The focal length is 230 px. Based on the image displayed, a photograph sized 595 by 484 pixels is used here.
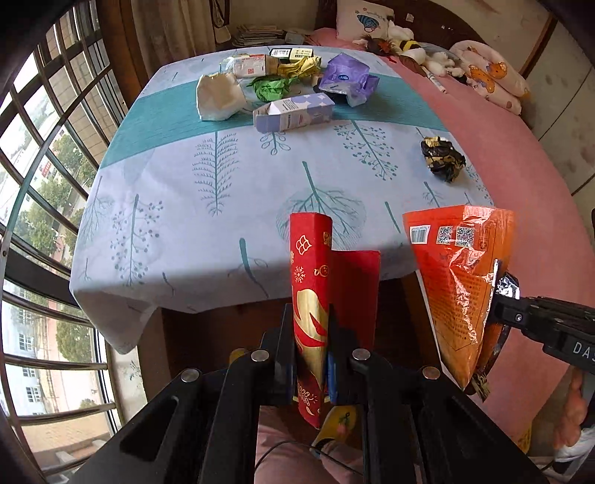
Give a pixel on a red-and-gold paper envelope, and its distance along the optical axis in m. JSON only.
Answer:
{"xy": [316, 283], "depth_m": 0.077}

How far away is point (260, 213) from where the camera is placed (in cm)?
22.6

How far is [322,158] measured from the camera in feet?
0.862

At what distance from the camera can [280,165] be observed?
25.2cm

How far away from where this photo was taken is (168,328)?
0.698m

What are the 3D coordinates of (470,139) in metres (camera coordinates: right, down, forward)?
(0.573, -0.403, 0.570)

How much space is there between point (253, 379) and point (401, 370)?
0.048m

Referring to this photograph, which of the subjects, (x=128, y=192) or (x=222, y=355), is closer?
(x=128, y=192)

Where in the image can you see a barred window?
(44, 178)

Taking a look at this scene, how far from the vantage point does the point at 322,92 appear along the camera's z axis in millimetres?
307

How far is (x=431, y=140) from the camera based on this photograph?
9.91 inches

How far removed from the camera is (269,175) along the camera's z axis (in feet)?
0.806

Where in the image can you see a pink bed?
(520,178)

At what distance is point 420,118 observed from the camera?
33.7 cm

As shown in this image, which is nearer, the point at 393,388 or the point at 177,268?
the point at 393,388

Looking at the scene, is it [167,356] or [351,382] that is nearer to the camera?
[351,382]

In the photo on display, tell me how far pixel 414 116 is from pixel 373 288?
15.48 inches

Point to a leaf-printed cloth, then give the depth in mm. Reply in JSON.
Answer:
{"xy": [208, 208], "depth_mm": 224}

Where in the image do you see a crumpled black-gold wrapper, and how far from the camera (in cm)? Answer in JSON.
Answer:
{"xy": [442, 158], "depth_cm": 23.8}

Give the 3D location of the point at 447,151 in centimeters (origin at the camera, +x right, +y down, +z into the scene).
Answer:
(18.5, -13.6, 23.7)

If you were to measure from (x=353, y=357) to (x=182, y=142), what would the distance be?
0.329 metres

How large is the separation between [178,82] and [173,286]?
454mm

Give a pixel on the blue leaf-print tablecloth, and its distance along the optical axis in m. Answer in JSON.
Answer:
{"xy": [178, 208], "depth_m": 0.221}
